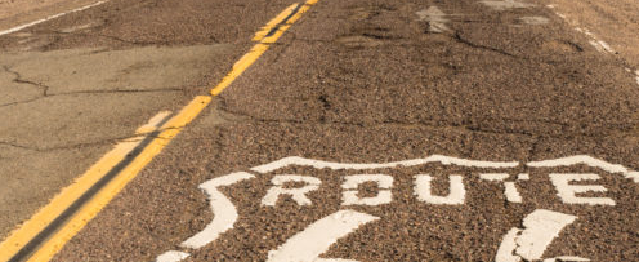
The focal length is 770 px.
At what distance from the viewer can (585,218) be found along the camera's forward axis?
3.86 m

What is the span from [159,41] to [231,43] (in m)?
0.98

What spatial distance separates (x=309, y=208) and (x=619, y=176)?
1874 mm

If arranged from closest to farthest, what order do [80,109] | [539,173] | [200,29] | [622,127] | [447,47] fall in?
[539,173], [622,127], [80,109], [447,47], [200,29]

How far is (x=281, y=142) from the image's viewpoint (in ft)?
17.7

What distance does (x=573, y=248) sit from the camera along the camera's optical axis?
3.55m

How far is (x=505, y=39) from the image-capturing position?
8.71 metres

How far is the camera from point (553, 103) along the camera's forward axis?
238 inches

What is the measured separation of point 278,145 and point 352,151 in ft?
1.75

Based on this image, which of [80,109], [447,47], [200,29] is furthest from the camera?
[200,29]

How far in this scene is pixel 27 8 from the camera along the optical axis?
1402 cm

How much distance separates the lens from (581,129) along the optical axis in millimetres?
5362

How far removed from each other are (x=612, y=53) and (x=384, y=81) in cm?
278

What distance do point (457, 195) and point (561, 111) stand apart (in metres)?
1.97

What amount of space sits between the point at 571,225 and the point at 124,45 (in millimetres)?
6888

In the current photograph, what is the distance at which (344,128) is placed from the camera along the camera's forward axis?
5.65 m

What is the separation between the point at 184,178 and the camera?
4.79 m

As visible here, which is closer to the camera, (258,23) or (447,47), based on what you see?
(447,47)

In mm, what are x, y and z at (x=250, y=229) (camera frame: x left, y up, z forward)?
(341, -497, 3993)

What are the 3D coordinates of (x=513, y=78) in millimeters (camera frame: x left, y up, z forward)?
(-1786, 487, 6930)

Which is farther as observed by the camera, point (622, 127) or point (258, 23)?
point (258, 23)

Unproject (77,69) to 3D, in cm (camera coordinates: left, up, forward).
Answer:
(245, 64, 831)

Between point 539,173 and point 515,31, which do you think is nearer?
point 539,173
